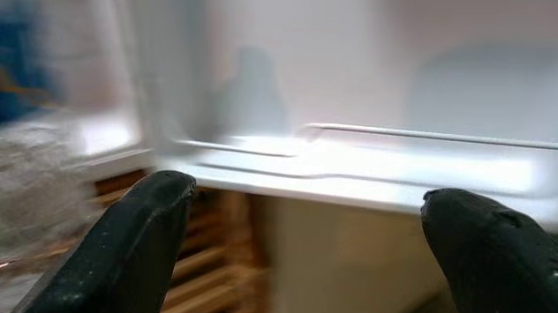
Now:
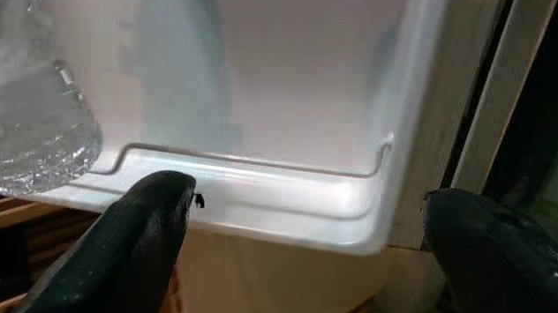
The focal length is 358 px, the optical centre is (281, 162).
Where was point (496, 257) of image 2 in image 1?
on the gripper
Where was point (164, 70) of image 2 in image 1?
[274, 13]
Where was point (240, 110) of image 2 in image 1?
[350, 41]
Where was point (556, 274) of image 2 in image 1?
on the gripper
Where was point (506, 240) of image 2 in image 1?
on the gripper
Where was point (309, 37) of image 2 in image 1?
out of view
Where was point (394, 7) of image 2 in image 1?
out of view
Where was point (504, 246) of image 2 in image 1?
on the gripper
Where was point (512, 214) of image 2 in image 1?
on the gripper
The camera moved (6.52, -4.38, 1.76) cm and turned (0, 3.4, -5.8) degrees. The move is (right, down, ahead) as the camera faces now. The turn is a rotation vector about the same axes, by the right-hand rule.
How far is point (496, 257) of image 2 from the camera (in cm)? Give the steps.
In image 1: it moves with the camera, so can't triangulate
Depth: about 7.0 cm
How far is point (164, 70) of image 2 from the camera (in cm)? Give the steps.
In image 1: (274, 13)
Lens distortion: small
Corrected for the turn = (274, 13) rotated by (0, -3.4, 5.8) degrees = (268, 12)
Parallax in x = 268 - 164 = 104 px
Pixels from centre = 268 - 281 = -13 px
Depth = (focal length * move right - pixels from centre * move ahead) / parallax = (358 * 6.52 - (-13) * 1.76) / 104 = (2334.16 - (-22.88)) / 104 = 2357.04 / 104 = 22.7 cm
